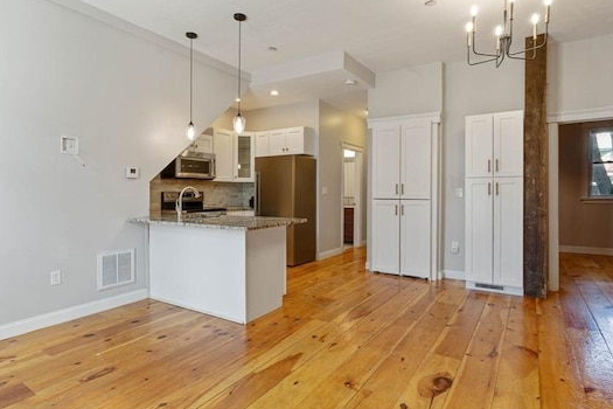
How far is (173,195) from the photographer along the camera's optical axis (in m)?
5.12

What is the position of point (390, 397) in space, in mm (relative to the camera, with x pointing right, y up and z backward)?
(473, -1086, -2063)

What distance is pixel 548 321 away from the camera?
10.6 ft

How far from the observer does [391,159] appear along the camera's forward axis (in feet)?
16.1

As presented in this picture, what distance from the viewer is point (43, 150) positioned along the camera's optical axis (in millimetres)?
3056

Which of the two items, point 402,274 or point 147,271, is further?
point 402,274

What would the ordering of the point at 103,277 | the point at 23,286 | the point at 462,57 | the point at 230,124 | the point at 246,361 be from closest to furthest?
the point at 246,361
the point at 23,286
the point at 103,277
the point at 462,57
the point at 230,124

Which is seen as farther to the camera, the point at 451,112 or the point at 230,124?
the point at 230,124

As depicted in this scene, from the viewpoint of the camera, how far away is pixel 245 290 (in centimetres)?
318

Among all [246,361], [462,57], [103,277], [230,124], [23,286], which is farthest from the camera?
[230,124]

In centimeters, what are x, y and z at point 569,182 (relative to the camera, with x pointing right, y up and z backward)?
(479, 40, -664)

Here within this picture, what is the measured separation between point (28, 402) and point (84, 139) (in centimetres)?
221

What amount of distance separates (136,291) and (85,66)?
227cm

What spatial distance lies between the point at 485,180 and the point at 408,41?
1816mm

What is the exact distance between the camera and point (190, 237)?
11.6 ft

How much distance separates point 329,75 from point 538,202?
284 centimetres

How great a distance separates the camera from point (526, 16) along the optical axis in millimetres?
3502

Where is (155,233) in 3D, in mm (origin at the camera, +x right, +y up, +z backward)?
(-1598, -301, -3837)

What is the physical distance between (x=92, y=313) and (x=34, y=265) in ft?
2.28

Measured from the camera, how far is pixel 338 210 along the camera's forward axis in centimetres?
655

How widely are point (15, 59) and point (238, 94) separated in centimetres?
252

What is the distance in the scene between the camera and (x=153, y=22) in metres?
3.59

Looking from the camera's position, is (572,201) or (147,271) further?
(572,201)
